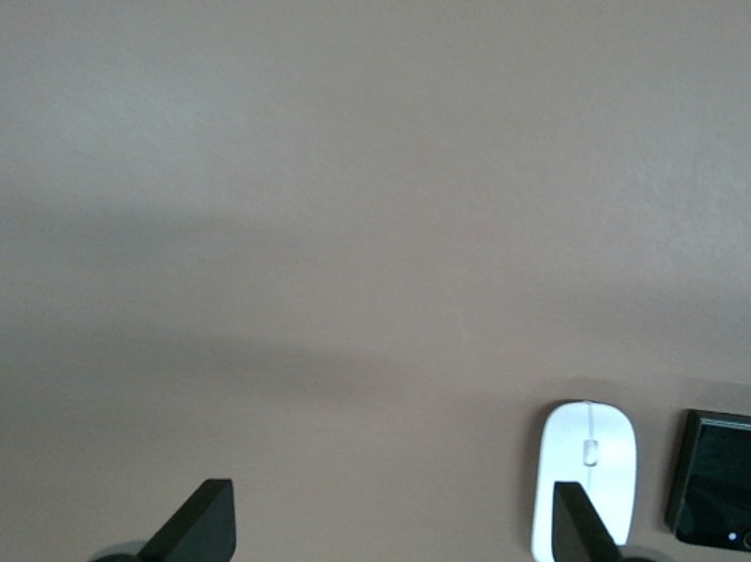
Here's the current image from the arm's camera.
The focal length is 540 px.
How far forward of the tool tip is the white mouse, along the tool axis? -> roughly 15.0 centimetres
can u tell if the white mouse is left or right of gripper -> right
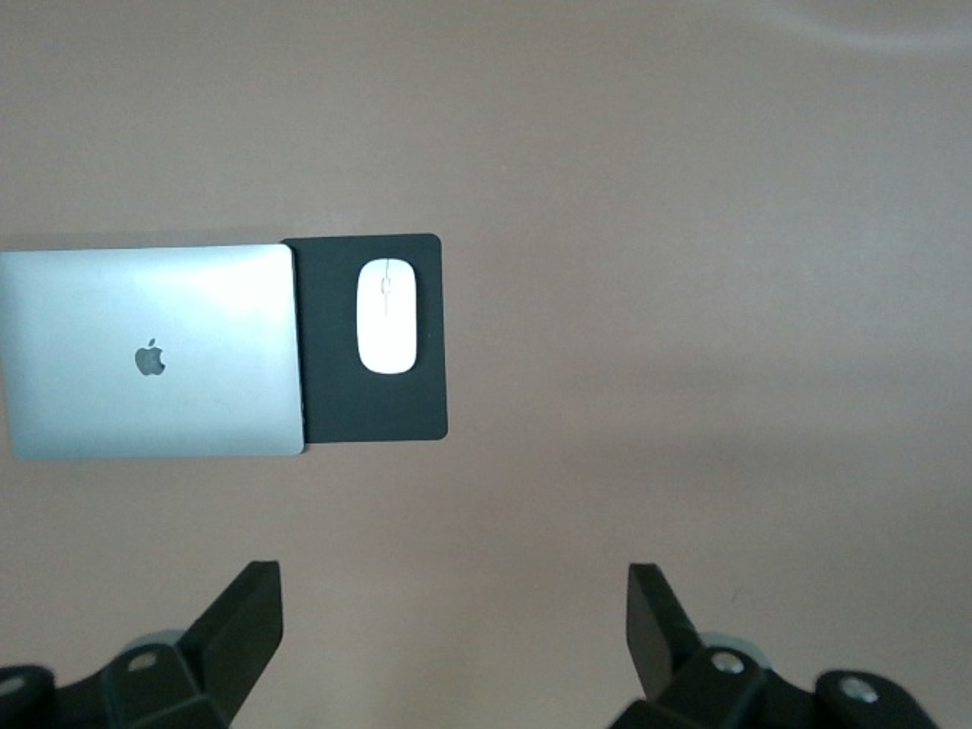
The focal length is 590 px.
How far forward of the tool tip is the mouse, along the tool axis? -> roughly 42.2 centimetres
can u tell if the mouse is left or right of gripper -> left
